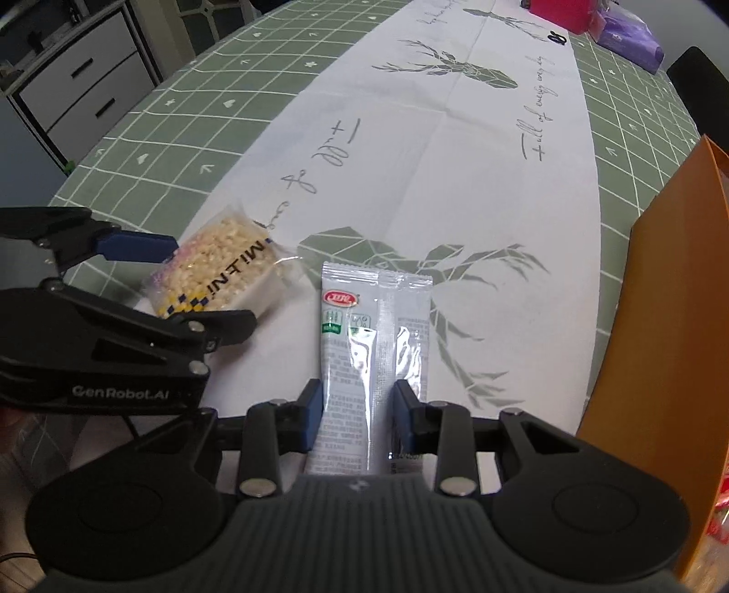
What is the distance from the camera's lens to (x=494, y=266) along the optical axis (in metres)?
0.208

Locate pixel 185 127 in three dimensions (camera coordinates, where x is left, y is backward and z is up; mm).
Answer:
(182, -286, 188)

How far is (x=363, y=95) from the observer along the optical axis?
285 millimetres

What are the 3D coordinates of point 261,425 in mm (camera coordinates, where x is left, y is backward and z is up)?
(25, -82, -30)

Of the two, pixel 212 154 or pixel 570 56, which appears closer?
pixel 212 154

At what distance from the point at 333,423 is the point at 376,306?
60mm

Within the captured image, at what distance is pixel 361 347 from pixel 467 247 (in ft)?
0.350

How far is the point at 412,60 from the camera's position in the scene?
1.034 ft

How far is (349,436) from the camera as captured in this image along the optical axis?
0.453ft

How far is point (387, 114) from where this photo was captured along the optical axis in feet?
0.886

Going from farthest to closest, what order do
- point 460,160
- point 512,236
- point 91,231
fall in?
point 460,160 → point 512,236 → point 91,231

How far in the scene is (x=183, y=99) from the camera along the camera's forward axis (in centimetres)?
31.3

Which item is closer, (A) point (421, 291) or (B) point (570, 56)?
(A) point (421, 291)

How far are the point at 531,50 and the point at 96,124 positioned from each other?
76.24 inches

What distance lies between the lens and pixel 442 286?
0.203m

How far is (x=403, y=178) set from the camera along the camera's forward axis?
0.238m

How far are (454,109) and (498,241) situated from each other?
152 millimetres

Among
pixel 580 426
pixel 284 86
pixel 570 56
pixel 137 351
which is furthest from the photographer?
pixel 570 56

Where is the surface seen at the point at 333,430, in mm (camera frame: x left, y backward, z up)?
(11, -140, -52)

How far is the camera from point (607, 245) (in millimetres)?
212

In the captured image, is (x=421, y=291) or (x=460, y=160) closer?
(x=421, y=291)

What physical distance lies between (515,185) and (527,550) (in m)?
0.254

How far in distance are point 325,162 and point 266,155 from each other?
53 millimetres
